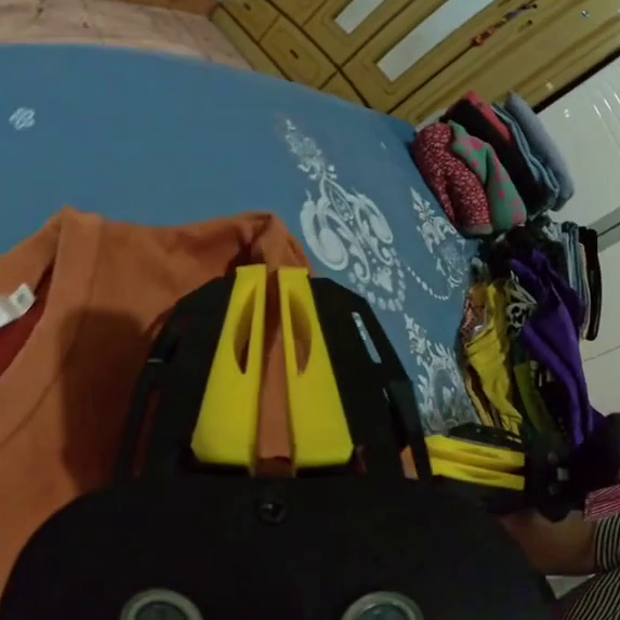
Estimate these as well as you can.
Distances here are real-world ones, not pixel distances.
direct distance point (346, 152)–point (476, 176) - 65.3 centimeters.
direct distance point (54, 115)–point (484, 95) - 206.6 centimeters.
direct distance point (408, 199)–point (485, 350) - 49.6 centimeters.
